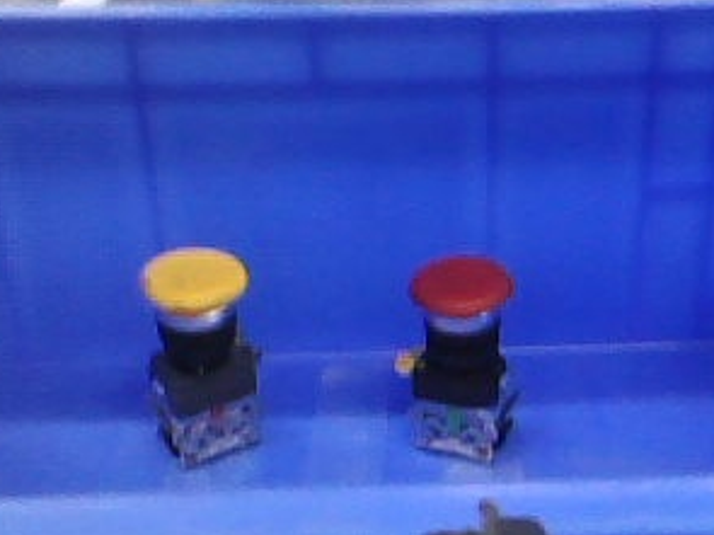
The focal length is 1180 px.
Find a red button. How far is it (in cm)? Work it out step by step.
Location: (463, 289)
Edge pixels: (410, 286), (514, 286)
Size in pixels = 514 - 410 = 104 px
True size ~ 3.8 cm
Depth = focal length * true size / size in pixels = 1180 * 3.8 / 104 = 43.1 cm
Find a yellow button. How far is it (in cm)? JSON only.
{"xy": [197, 284], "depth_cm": 42.3}
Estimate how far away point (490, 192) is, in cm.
47.9
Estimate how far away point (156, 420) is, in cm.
47.2
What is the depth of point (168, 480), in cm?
44.1
